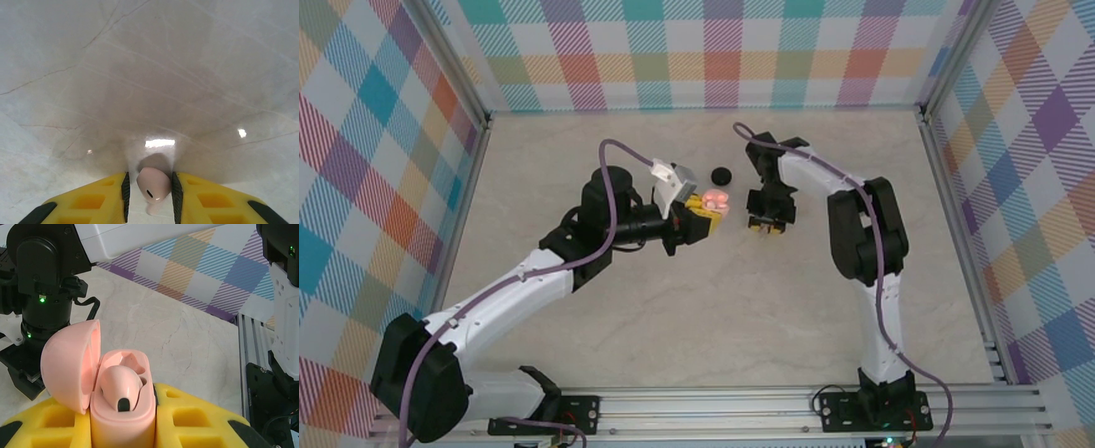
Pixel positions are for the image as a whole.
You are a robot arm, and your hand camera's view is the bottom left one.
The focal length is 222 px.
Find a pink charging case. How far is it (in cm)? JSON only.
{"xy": [121, 428], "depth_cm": 6.1}
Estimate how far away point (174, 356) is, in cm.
48.4
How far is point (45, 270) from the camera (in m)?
0.190
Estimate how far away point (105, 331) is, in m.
0.493
